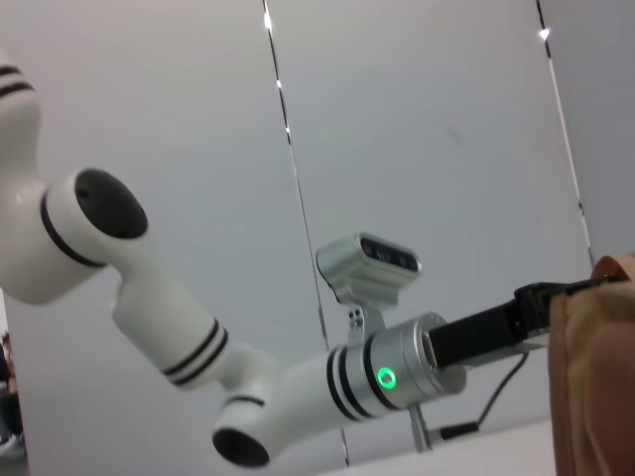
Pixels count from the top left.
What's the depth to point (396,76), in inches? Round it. 35
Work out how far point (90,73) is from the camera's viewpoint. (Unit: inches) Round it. 33
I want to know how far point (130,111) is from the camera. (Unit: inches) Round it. 33
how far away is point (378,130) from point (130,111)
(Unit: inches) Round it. 14
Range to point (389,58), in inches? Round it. 35
